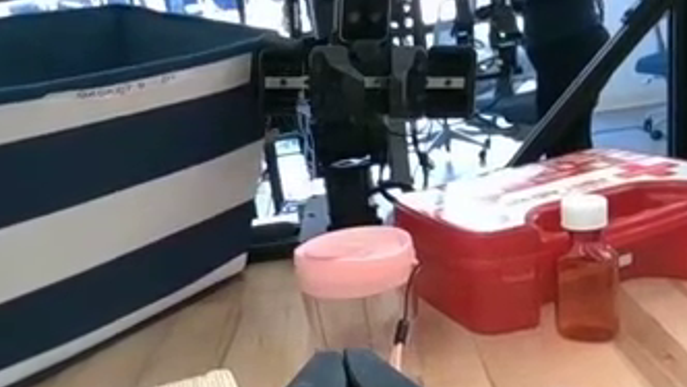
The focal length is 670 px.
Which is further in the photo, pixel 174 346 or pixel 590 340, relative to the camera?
pixel 174 346

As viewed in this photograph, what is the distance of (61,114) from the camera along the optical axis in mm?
434

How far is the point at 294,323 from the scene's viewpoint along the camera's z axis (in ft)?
1.946

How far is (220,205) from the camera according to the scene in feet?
2.047

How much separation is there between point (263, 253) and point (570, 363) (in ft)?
1.292

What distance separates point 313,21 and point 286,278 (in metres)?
0.259

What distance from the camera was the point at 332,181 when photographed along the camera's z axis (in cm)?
72.0

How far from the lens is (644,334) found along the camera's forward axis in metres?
0.499

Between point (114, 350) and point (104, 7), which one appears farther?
point (104, 7)

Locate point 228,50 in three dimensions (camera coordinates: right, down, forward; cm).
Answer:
(-9.4, -11.4, 54.7)

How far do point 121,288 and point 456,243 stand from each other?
27.8cm

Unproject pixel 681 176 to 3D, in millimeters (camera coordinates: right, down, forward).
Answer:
(266, -12, 556)

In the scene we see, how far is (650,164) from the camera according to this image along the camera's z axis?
1.968 ft

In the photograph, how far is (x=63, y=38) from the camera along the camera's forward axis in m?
0.679

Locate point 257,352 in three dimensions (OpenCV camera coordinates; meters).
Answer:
(-0.073, 0.133, 0.548)

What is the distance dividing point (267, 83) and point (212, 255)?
6.83 inches

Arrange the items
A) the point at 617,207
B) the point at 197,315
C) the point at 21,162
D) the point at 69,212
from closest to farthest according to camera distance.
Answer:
the point at 21,162
the point at 69,212
the point at 617,207
the point at 197,315

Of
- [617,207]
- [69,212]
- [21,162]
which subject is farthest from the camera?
[617,207]

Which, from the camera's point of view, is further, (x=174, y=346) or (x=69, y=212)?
(x=174, y=346)

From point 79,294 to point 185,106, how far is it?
0.559 ft

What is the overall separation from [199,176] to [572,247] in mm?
306

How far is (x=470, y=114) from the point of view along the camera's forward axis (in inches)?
24.08

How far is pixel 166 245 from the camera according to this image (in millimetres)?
578
